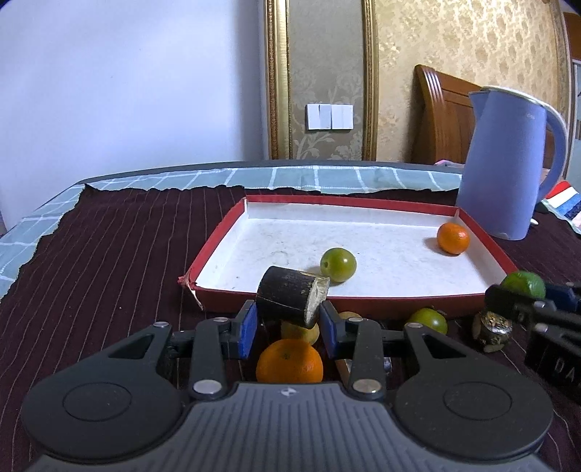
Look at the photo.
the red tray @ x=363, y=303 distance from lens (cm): 19.7
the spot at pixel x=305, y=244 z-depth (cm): 32.3
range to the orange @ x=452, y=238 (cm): 28.6
